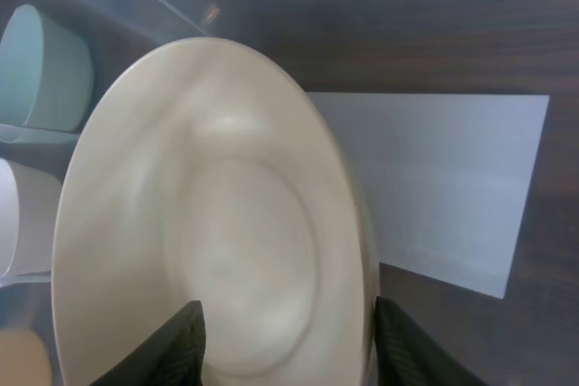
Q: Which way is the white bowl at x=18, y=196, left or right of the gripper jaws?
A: left
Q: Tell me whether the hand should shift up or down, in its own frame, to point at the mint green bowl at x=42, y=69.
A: up
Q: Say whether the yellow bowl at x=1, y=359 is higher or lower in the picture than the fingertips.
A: lower
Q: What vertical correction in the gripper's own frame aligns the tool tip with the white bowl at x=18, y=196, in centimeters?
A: down: 5.2 centimeters
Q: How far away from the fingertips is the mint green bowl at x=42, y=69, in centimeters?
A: 29.7 centimeters
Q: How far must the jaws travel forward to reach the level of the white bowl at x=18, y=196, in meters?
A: 0.185 meters
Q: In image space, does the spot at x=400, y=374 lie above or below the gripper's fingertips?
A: below
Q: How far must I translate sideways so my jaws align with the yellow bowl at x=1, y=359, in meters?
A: left: 0.245 meters
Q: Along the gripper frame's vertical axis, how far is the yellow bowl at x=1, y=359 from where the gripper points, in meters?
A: down: 0.187 meters
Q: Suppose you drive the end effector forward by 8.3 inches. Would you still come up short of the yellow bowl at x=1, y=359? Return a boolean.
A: false
